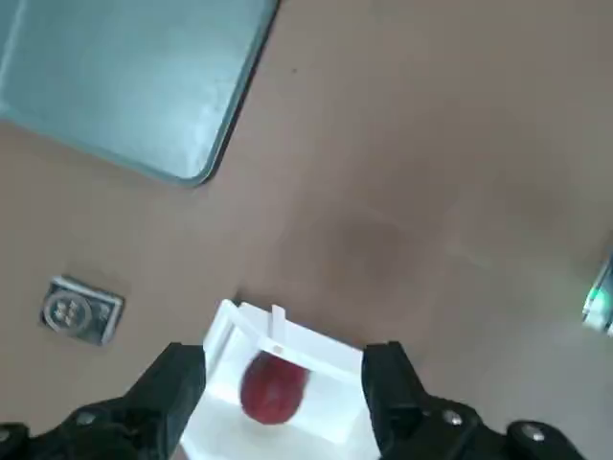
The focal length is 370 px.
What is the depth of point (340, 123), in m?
0.428
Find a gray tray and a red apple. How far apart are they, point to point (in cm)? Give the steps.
Gray tray: at (135, 81), depth ≈ 40.0 cm
Red apple: at (273, 383), depth ≈ 40.3 cm
Difference in the image plane ≈ 36.1 cm
Depth difference = 40.3 - 40.0 = 0.3 cm
Distance = sqrt(difference in the image plane^2 + depth difference^2) = sqrt(36.1^2 + 0.3^2) = 36.1 cm
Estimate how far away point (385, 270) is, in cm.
45.9
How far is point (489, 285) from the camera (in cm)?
47.5
